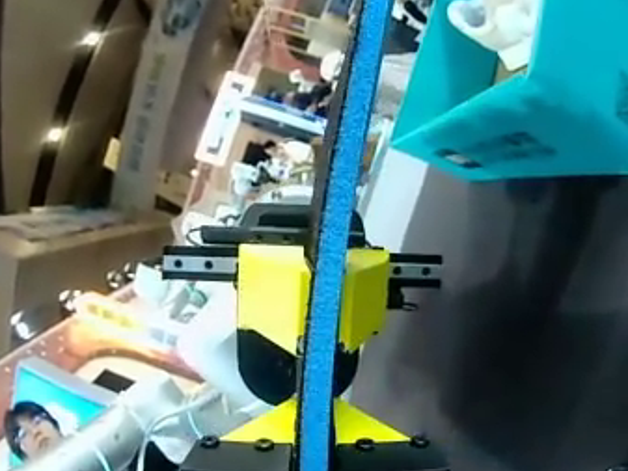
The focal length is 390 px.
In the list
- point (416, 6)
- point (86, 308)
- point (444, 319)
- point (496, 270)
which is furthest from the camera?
point (86, 308)

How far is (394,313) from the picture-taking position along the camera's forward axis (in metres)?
0.717

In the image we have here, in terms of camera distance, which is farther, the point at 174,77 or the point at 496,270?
the point at 174,77

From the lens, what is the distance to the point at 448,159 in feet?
1.586

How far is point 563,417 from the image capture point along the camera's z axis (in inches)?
9.40

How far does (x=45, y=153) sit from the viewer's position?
513.5 centimetres

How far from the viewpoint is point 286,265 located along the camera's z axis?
0.340 ft

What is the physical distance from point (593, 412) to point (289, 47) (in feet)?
21.763

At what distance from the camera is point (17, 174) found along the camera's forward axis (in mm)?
4627

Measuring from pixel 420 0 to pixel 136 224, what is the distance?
568.1 centimetres

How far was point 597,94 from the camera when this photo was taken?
206 millimetres

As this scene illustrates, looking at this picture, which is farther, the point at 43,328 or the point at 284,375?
the point at 43,328

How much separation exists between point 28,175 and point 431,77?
6379 mm

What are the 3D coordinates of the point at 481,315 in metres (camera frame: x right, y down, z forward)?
(0.196, 0.092, 0.423)

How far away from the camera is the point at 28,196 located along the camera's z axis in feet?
16.446

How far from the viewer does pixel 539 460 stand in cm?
24.1

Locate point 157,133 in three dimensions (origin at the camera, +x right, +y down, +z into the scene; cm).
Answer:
(-265.2, -176.7, 615.4)

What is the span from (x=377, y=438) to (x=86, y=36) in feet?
23.003

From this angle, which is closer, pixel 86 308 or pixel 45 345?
pixel 45 345

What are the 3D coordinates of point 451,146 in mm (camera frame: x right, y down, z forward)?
(156, -103, 420)

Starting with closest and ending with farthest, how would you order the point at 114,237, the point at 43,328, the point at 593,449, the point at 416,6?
the point at 593,449 → the point at 416,6 → the point at 43,328 → the point at 114,237

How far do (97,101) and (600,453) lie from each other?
735.5 centimetres

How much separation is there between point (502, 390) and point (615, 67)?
307mm
